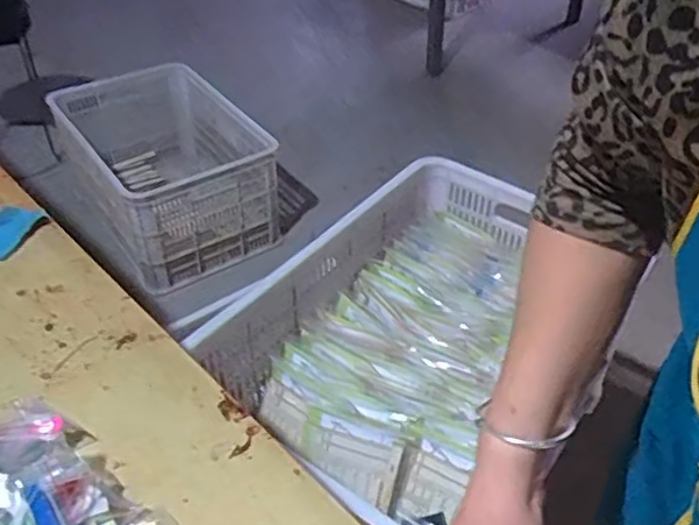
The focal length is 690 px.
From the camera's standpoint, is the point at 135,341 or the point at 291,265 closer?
the point at 135,341

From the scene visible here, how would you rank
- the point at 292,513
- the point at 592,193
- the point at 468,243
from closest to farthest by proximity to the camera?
1. the point at 592,193
2. the point at 292,513
3. the point at 468,243

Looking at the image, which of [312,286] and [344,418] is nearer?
[344,418]

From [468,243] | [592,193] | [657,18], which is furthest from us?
[468,243]

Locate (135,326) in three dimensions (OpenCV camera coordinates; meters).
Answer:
(-0.221, 0.066, 0.732)

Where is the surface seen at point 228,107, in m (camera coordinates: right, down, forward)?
(-0.375, -0.486, 2.170)

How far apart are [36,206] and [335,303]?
1.408 feet

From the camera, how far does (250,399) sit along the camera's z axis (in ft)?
3.324

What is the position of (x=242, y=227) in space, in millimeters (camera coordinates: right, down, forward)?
(-288, -96, 1892)

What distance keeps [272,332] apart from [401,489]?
0.283 meters

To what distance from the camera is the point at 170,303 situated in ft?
6.154

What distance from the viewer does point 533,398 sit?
17.11 inches

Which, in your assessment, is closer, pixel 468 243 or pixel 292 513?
pixel 292 513

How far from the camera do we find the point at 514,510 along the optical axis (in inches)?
17.11

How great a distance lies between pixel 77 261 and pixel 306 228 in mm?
1309

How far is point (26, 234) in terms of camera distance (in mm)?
834

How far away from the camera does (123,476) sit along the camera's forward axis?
60.5 centimetres

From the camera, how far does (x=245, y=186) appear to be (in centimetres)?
182.8

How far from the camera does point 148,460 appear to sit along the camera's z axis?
61.9cm

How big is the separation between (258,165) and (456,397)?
1063 millimetres

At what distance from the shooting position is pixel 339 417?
93.4 cm

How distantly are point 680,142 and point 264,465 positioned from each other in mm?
459

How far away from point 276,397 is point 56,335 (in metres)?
0.364
